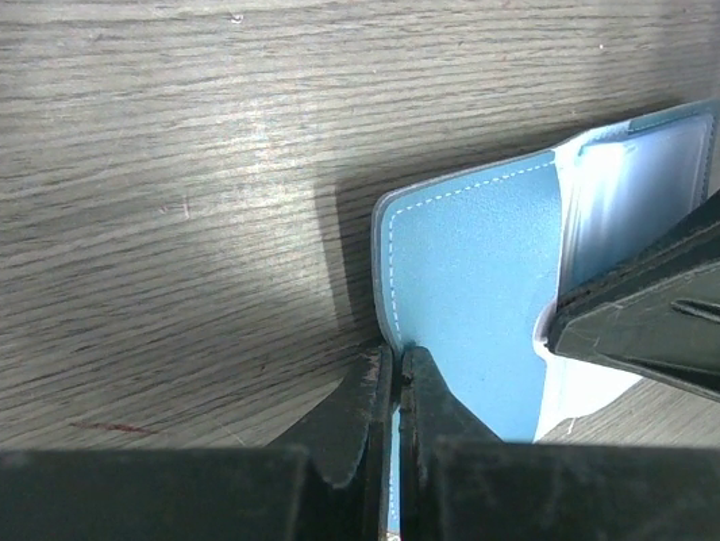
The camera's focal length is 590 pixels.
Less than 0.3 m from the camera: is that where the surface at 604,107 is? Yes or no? Yes
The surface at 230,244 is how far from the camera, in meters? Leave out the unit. 0.120
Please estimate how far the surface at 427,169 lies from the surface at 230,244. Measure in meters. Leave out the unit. 0.052
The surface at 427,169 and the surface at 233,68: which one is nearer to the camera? surface at 233,68
